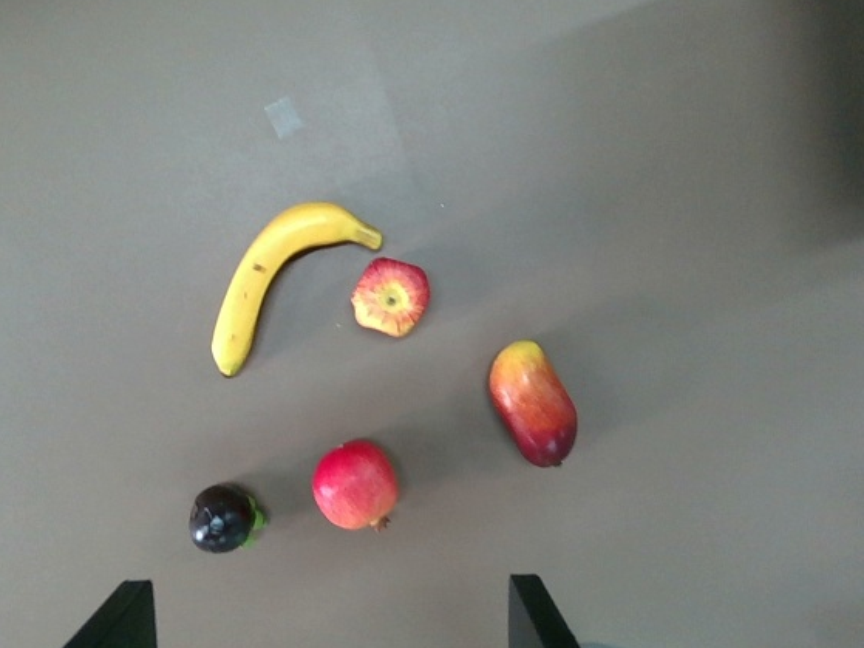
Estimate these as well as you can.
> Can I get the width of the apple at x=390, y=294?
0.062 meters
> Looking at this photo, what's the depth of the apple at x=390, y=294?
0.502 meters
